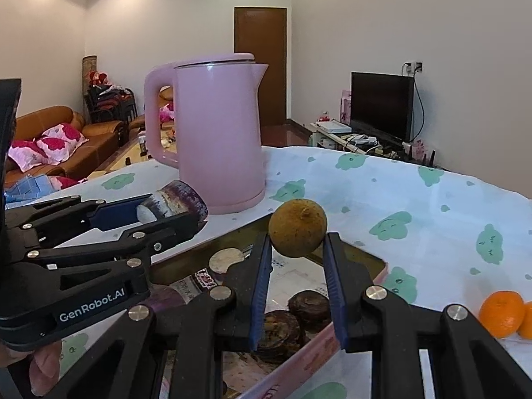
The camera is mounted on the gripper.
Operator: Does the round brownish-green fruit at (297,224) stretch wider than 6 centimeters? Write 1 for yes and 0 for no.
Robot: 0
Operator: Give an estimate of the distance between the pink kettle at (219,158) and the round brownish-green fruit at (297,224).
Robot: 28.0 centimeters
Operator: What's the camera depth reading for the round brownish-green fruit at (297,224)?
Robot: 11.3 centimeters
